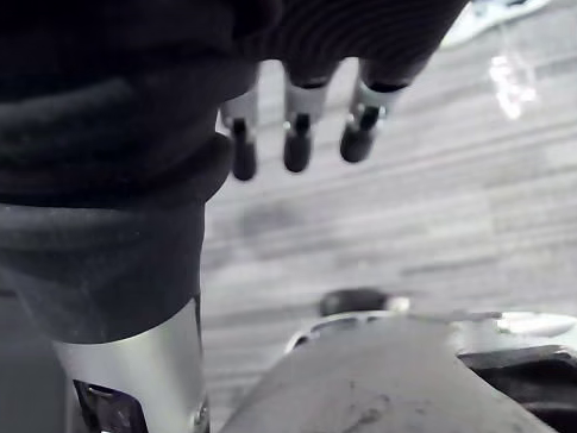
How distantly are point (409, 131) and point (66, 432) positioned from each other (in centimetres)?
61.3

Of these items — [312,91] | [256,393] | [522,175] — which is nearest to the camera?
[256,393]

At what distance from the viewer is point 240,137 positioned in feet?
0.508

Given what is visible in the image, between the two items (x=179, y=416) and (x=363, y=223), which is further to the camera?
(x=363, y=223)

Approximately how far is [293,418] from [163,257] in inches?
2.28

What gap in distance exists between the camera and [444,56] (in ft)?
1.925

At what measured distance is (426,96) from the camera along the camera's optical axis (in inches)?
22.96

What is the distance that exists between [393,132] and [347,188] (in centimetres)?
11.5

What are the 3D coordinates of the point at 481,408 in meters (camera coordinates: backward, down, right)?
(-0.085, 0.044, 0.044)

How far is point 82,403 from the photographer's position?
0.073 meters

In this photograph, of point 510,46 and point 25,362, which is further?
point 510,46

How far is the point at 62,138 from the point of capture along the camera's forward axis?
0.045 m

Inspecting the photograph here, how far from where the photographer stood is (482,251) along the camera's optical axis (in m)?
0.526

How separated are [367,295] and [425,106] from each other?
31.2 cm

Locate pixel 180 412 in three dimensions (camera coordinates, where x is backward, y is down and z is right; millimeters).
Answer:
(-81, 44, -25)

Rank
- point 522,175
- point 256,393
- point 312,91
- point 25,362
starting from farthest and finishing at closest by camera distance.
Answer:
point 522,175 > point 25,362 > point 312,91 > point 256,393

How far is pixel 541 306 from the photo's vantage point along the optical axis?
497mm

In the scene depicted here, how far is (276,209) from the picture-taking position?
24.37 inches

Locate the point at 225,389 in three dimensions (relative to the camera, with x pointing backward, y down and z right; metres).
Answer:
(-0.590, 0.283, -0.104)

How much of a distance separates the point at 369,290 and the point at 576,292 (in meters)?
0.261

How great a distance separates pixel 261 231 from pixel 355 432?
21.37 inches

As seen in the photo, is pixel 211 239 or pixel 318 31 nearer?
pixel 318 31

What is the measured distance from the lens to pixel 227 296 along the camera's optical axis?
616 millimetres
